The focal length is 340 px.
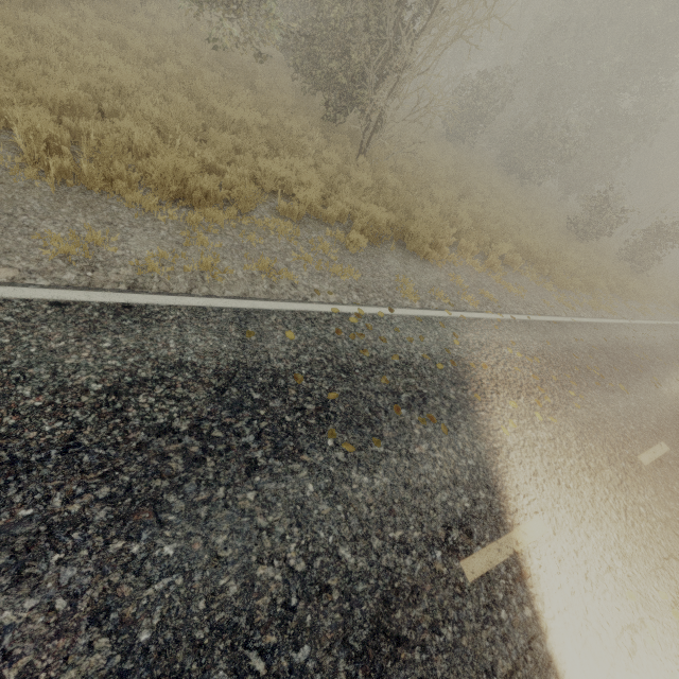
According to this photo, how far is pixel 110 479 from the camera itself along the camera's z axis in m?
2.53

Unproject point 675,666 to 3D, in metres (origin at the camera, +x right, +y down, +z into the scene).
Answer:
(3.52, 3.43, 3.56)

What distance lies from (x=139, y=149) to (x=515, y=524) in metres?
7.84

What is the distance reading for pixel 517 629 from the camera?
3.08m

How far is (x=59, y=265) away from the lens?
3.84 meters

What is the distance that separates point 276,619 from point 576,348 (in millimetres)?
8868

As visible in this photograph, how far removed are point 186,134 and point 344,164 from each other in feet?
16.0

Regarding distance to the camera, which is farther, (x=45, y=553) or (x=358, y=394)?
(x=358, y=394)

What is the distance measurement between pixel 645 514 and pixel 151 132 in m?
10.2

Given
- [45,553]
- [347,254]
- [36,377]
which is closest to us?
[45,553]

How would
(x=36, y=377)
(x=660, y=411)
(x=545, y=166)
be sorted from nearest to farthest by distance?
(x=36, y=377)
(x=660, y=411)
(x=545, y=166)

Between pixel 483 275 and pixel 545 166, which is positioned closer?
pixel 483 275

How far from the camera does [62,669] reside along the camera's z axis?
6.08 feet

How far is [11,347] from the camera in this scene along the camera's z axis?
2.89m

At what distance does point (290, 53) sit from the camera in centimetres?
1498

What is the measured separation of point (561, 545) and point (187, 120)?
9738 millimetres

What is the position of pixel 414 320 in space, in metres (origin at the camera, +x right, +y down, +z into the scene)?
(1.33, -0.33, 6.05)

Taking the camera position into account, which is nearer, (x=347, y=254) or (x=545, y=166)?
(x=347, y=254)

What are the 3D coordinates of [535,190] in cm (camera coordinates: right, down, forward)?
(1484, -1130, 2573)

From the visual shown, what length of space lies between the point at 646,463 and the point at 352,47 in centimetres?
1301

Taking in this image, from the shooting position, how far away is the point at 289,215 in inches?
273

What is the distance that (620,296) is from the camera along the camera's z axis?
15430 mm

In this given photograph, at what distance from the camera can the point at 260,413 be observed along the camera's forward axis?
11.3 feet
